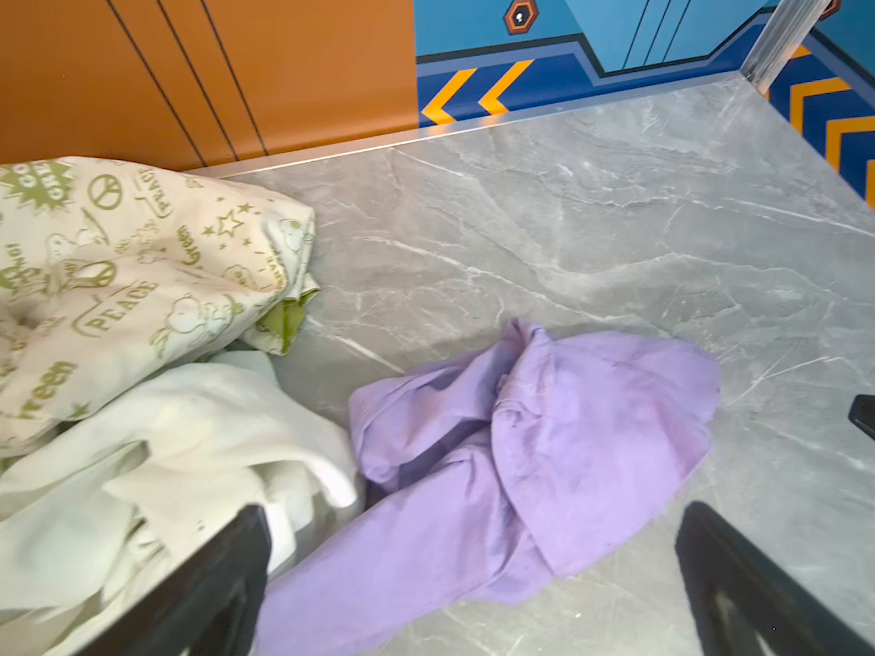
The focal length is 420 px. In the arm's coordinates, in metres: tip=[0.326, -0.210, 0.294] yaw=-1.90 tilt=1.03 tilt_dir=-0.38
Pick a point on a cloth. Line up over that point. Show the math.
Cloth: pixel (528, 447)
Where the gripper would land: (445, 560)
Offset right in the picture: about 0.057 m
Offset up in the picture: about 0.066 m
Picture right, in the arm's axes = (cos(yaw), sin(yaw)) = (cos(-1.90), sin(-1.90)) = (-0.323, -0.946)
Picture up, in the arm's axes = (-sin(yaw), cos(yaw)) = (0.946, -0.323)
Move = offset right * picture right + offset up * picture up = 0.057 * (-0.323, -0.946) + 0.066 * (0.946, -0.323) = (0.044, -0.075) m
New position = tip + move = (0.326, -0.210) + (0.044, -0.075) = (0.370, -0.285) m
Length of the move = sqrt(0.044^2 + (-0.075)^2) = 0.087 m
Lined up to begin with (within 0.02 m)? 0.087 >= 0.02, so no
